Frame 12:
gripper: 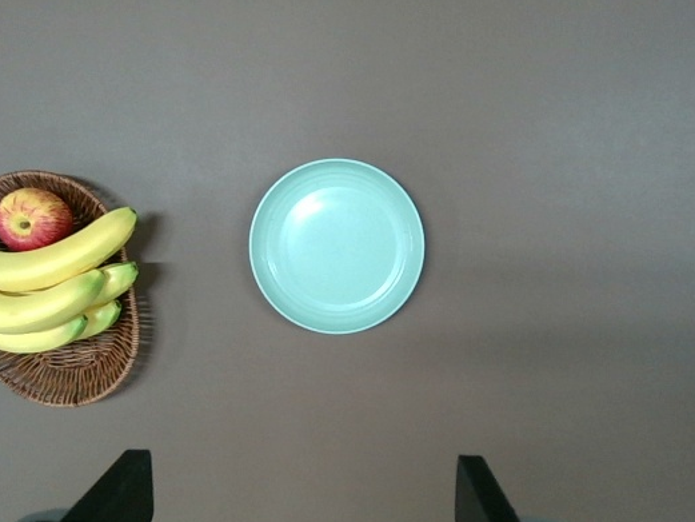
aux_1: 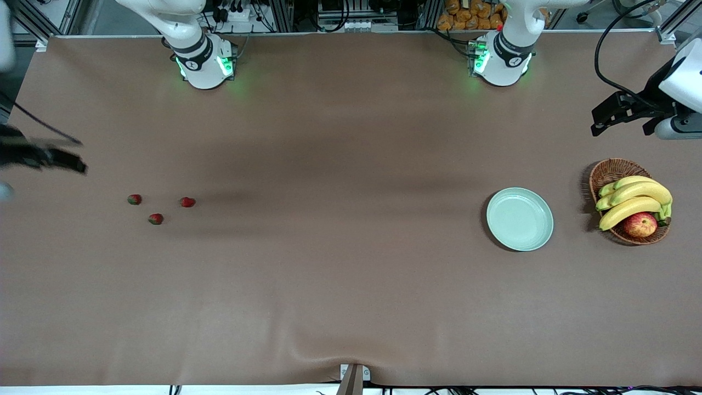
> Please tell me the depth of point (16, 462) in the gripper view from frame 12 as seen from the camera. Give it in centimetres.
65 cm.
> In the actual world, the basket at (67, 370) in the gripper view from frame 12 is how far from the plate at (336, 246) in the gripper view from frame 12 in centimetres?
37 cm.
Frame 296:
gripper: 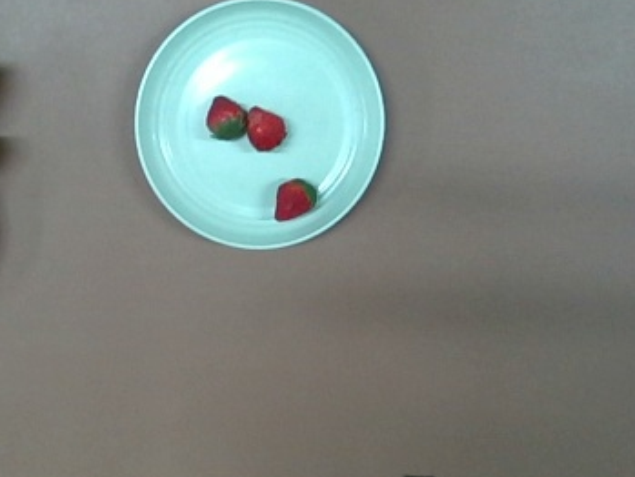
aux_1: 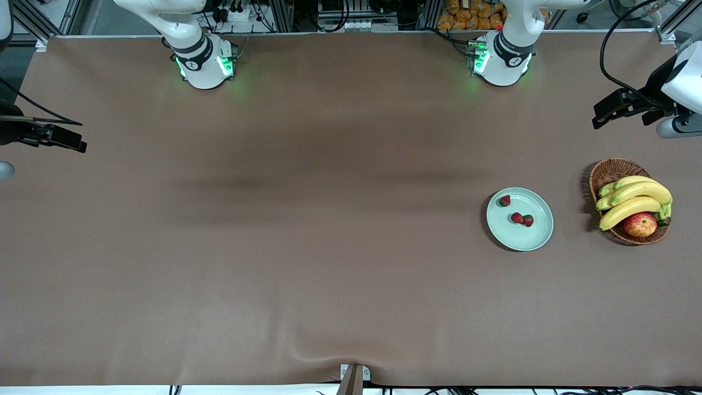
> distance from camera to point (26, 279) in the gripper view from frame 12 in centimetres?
53 cm.
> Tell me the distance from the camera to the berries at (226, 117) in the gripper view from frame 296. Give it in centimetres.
55 cm.
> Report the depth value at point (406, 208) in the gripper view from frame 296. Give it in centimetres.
61 cm.
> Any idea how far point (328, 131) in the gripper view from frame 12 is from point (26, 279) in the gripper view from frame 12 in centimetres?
36 cm.
